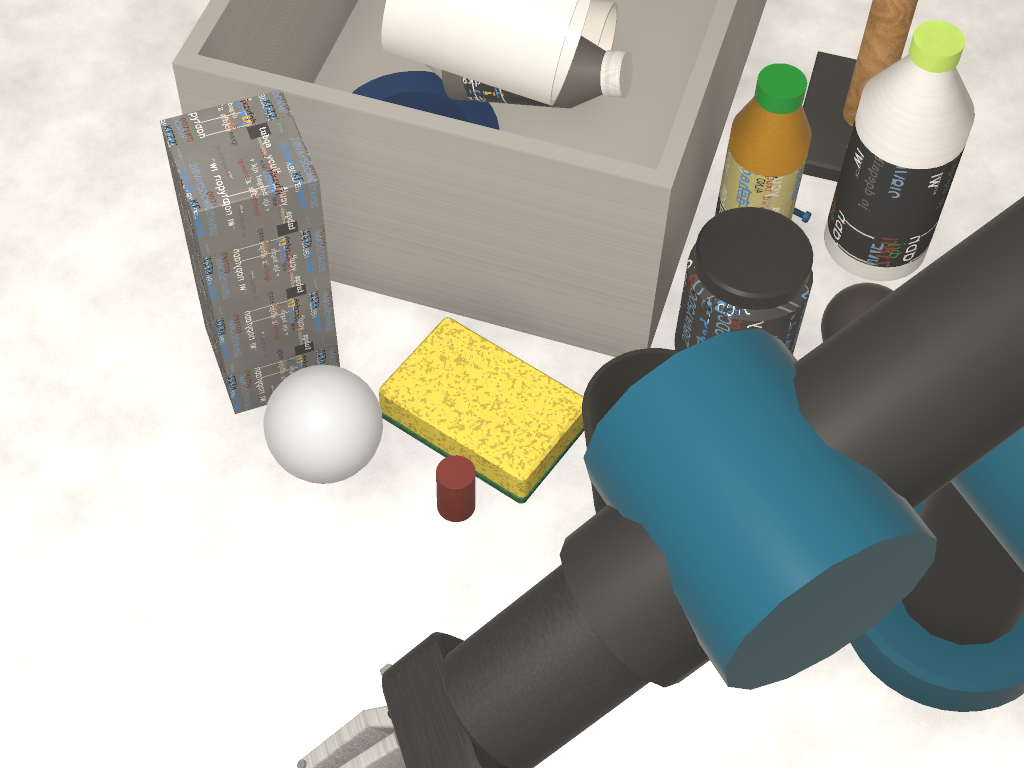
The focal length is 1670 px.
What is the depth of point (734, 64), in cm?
111.9
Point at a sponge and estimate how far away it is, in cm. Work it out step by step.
Pixel: (483, 408)
Opposite edges: (406, 359), (562, 456)
Apparent span = sqrt((562 - 406)^2 + (456 - 359)^2) = 184 px
Real span ≈ 11.3 cm
Distance from the camera = focal length * real span / apparent span = 1670 * 11.3 / 184 = 102.6 cm
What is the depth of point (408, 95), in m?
1.160
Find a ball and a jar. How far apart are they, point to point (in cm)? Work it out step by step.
Ball: at (323, 424), depth ≈ 95.5 cm
Jar: at (746, 278), depth ≈ 97.3 cm
Gap across the image ≈ 25.9 cm
Depth gap = 97.3 - 95.5 = 1.8 cm
Straight-line distance = sqrt(gap across the image^2 + depth gap^2) = sqrt(25.9^2 + 1.8^2) = 26.0 cm
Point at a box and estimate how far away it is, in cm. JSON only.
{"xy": [254, 242], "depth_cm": 91.2}
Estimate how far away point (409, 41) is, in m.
1.017
